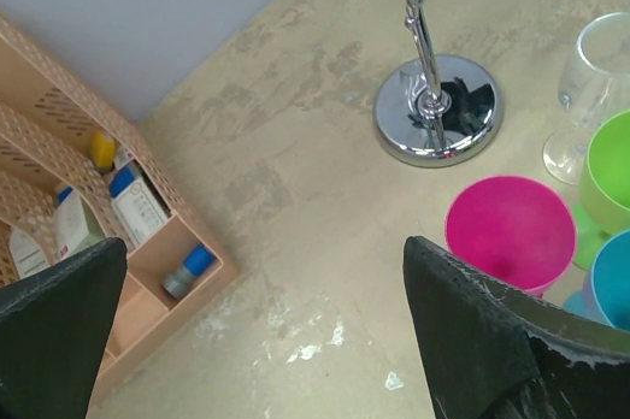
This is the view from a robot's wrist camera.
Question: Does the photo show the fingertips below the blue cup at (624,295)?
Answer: No

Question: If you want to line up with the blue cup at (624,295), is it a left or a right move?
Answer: Right

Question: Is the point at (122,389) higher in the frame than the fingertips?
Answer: No

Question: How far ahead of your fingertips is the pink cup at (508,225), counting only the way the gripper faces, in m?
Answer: 0.141 m

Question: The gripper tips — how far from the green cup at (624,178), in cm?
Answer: 36.2 cm

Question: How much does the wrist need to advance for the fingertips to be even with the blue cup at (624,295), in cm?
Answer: 8.5 cm

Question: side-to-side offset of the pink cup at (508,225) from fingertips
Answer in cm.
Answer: Right 18.9 cm

